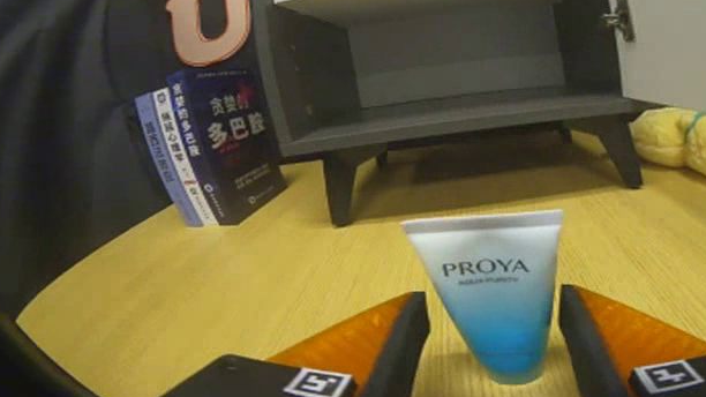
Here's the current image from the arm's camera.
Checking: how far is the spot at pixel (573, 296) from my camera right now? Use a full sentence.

The range from the camera to the spot at pixel (573, 296) is 12.2 centimeters.

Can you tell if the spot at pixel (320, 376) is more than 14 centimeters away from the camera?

No.

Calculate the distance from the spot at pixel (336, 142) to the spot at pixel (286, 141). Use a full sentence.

Between the spot at pixel (336, 142) and the spot at pixel (286, 141), the distance is 6.6 centimeters.

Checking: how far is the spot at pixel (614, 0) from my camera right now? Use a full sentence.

Seen from the camera, the spot at pixel (614, 0) lies at a depth of 27.9 centimeters.

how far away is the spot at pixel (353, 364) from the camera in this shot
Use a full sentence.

The distance between the lens and the spot at pixel (353, 364) is 10.2 centimeters.

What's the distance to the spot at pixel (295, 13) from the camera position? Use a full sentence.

In this image, the depth of the spot at pixel (295, 13) is roughly 44.3 centimeters.

